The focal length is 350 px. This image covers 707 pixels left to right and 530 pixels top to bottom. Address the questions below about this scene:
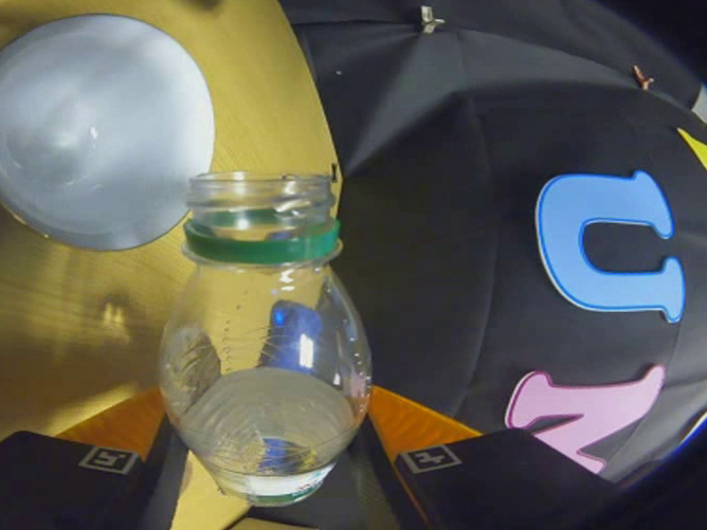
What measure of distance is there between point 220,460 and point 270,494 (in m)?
0.03

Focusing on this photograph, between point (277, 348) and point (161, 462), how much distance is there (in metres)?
0.05

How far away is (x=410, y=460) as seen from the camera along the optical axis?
0.08 m

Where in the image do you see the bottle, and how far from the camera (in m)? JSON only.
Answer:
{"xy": [265, 335], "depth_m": 0.080}

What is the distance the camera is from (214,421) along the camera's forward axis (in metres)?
0.08

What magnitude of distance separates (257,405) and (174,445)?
1.38 inches

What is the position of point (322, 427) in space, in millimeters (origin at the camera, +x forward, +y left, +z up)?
(88, 6, -51)

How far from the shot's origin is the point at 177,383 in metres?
0.08

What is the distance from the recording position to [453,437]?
95 millimetres

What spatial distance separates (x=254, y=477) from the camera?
0.09 m

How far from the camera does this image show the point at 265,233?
2.90 inches

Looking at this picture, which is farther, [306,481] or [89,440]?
[306,481]

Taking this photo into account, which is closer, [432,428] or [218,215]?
[218,215]

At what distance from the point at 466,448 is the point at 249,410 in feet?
0.20

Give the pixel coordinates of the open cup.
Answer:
[90, 130]

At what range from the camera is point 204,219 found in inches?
2.89

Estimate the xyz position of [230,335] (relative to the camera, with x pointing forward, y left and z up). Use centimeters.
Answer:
(7.8, 2.9, -1.9)

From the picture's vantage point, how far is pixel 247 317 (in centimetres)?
7.8

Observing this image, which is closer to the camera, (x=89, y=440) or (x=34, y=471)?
(x=34, y=471)
